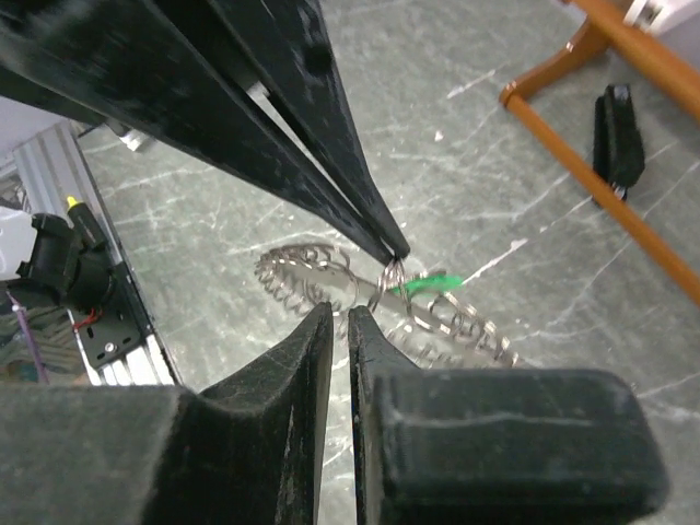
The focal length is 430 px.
The spot at pixel (485, 292) sits 495 mm from the camera.
The spot at pixel (314, 81) sits 102 mm from the camera.
The spot at pixel (662, 319) sits 462 mm from the camera.
The spot at pixel (417, 41) sits 634 mm from the camera.
The spot at pixel (374, 121) sits 594 mm from the camera.
The spot at pixel (529, 293) sits 488 mm from the camera.
The picture puts the spot at pixel (280, 51) at a depth of 92 mm.
